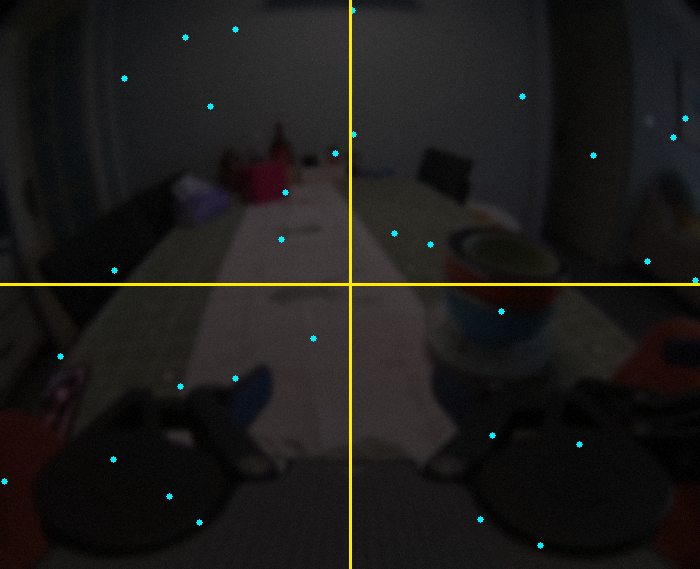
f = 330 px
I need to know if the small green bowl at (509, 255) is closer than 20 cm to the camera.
No
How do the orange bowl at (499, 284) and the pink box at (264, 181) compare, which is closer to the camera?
orange bowl
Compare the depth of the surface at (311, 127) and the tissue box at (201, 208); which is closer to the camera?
tissue box at (201, 208)
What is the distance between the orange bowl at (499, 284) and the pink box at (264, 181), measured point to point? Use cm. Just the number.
85.9
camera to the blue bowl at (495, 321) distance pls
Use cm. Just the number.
26.8
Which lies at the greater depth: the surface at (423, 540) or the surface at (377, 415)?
surface at (377, 415)
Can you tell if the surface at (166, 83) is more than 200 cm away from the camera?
No
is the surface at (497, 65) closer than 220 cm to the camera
Yes
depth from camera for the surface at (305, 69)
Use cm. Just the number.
110.2
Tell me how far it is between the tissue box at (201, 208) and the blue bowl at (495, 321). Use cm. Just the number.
80.6
